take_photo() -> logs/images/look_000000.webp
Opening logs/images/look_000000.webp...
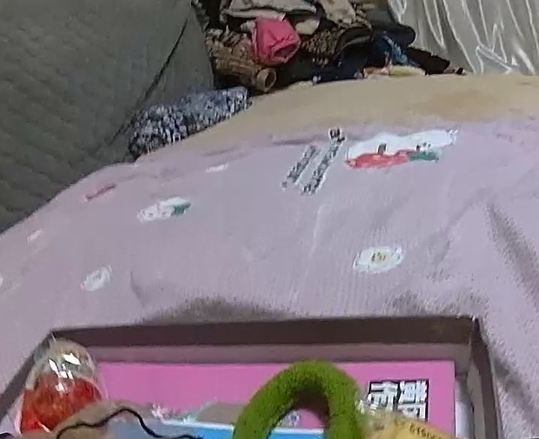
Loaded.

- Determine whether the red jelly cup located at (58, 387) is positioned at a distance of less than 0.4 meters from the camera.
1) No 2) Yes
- 2
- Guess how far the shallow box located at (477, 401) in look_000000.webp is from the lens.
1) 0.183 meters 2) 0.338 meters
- 1
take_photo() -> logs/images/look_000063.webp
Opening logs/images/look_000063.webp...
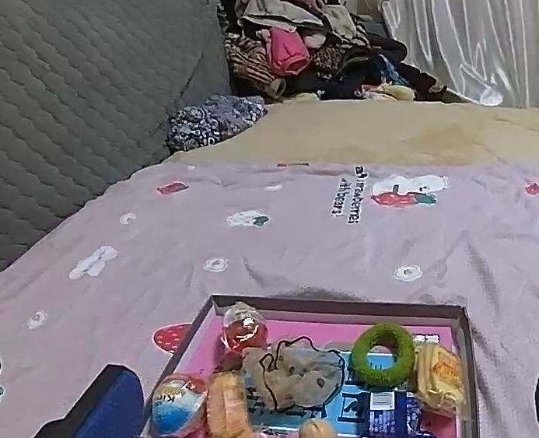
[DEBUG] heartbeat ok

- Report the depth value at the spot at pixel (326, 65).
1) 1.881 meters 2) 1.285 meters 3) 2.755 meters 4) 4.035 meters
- 1
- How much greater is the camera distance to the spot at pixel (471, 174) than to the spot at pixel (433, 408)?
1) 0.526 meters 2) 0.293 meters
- 1
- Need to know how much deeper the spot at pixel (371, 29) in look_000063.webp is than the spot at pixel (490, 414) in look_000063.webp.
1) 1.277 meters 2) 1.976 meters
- 2
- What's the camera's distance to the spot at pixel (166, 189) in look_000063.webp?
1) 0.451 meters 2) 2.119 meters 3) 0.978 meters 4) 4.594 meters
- 3
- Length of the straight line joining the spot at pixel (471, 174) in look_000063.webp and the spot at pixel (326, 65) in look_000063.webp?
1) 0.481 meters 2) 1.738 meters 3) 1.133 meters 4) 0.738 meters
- 3
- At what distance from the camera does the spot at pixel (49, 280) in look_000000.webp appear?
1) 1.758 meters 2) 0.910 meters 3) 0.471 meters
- 3
